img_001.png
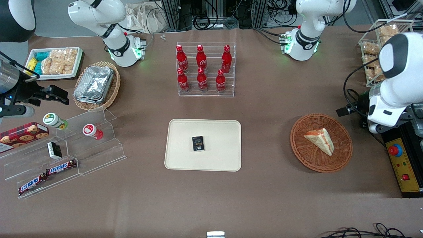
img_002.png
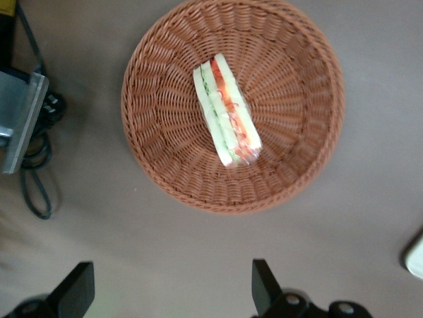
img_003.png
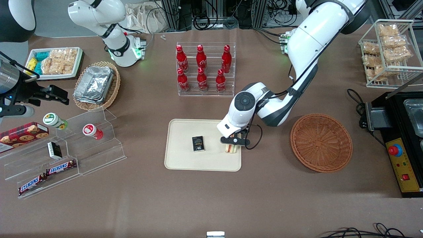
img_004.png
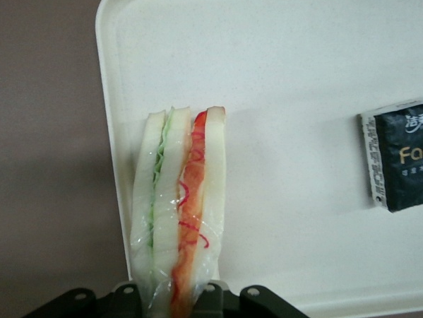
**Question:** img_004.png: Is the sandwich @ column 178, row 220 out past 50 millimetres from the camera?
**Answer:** Yes.

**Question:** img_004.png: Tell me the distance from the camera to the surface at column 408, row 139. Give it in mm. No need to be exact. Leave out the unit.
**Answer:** 193

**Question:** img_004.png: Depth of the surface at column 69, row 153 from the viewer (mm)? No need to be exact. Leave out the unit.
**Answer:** 202

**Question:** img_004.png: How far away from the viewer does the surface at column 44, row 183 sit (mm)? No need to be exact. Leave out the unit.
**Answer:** 203

